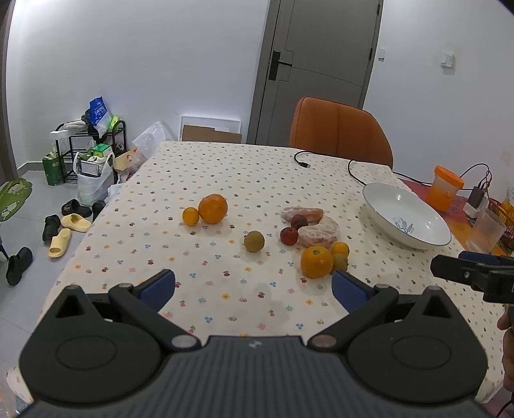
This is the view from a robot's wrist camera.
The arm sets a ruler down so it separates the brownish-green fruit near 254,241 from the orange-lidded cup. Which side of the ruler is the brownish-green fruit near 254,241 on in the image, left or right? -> left
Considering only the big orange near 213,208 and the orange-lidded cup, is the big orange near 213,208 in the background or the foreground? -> the foreground
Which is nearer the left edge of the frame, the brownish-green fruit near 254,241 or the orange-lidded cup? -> the brownish-green fruit
